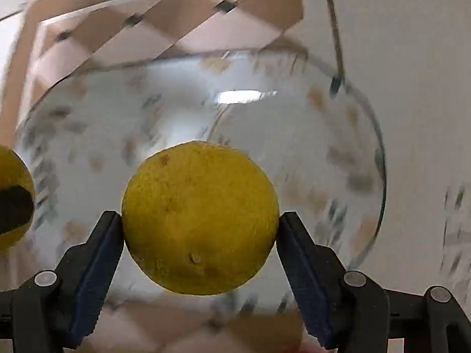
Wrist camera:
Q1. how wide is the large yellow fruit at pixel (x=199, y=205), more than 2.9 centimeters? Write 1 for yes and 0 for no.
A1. 1

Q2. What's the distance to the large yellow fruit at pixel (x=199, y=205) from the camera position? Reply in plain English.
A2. The camera is separated from the large yellow fruit at pixel (x=199, y=205) by 9 centimeters.

